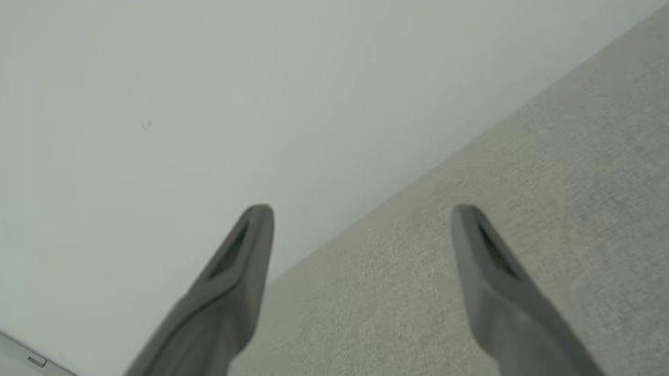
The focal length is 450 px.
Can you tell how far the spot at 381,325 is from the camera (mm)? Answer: approximately 337 mm
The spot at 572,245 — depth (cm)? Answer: approximately 25.9 cm
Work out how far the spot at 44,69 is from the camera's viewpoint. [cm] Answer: approximately 66.4 cm
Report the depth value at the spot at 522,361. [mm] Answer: approximately 69 mm
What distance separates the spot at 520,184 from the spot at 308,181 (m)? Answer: approximately 0.410 m
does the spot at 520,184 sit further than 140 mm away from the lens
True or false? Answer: true
